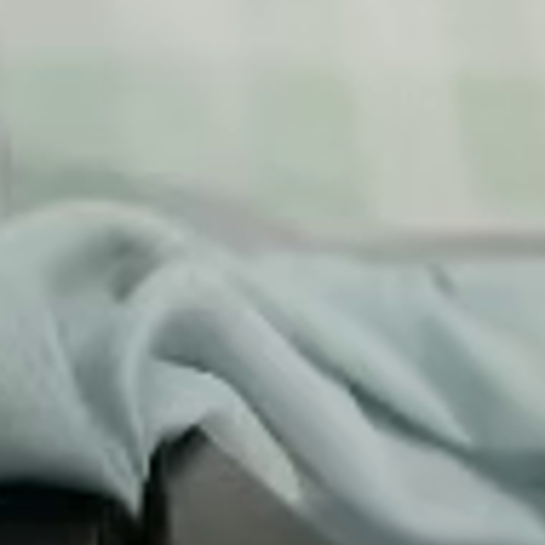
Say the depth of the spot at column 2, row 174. Approx. 32cm.
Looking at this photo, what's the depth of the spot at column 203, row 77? Approx. 36cm.
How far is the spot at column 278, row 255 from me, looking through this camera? Approx. 36cm.
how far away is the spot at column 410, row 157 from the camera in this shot Approx. 40cm.
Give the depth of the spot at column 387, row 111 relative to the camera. Approx. 39cm.
